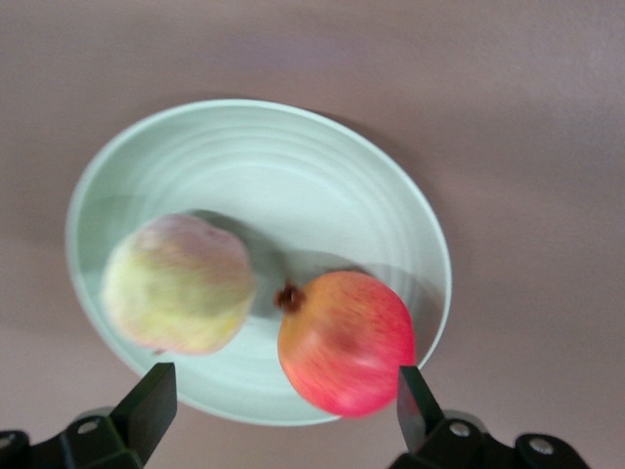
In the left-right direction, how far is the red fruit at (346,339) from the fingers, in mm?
From here, 27 mm right.

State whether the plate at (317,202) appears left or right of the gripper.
Going by the photo, right.

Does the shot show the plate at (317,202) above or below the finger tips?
In the shot, the plate at (317,202) is above the finger tips.

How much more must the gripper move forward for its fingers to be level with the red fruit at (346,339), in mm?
It's 25 mm.

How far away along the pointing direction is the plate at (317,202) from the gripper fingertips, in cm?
6.3 cm or so.

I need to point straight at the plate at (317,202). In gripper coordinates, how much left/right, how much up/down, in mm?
Move the gripper 13 mm right and 72 mm up.

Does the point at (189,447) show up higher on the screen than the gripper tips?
No.

